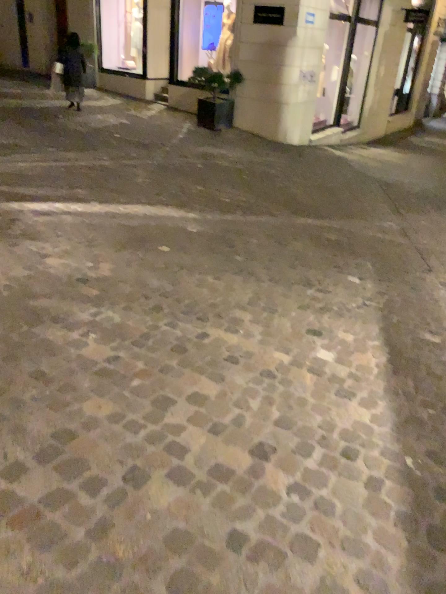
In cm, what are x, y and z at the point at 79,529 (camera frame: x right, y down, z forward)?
(-43, 72, 149)

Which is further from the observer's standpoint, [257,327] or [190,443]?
[257,327]

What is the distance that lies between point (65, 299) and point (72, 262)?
62cm

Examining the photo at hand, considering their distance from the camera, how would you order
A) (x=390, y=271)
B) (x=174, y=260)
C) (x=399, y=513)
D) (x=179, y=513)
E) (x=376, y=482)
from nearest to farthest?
(x=179, y=513), (x=399, y=513), (x=376, y=482), (x=174, y=260), (x=390, y=271)

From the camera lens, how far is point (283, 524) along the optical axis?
63.0 inches

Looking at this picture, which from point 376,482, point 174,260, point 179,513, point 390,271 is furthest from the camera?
point 390,271

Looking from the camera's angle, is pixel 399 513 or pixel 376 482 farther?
pixel 376 482

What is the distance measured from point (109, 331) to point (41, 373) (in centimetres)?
49

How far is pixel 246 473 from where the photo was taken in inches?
70.7

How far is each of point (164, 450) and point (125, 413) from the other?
27cm

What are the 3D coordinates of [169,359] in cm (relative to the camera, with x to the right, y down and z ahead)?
(-26, 34, 245)

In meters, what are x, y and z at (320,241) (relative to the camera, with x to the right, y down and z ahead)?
(0.96, -0.48, 4.82)

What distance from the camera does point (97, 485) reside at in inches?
65.0

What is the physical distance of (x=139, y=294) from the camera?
122 inches

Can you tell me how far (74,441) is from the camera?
1833mm

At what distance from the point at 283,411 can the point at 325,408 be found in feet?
0.67

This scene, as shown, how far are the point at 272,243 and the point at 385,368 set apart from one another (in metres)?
2.09

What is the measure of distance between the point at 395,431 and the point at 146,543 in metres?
1.19

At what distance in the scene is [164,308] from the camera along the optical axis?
297 cm

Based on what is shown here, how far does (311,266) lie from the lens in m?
4.09

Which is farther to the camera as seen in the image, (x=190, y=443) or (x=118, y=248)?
(x=118, y=248)

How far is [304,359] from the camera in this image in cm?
263

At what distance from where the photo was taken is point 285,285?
3.62 metres
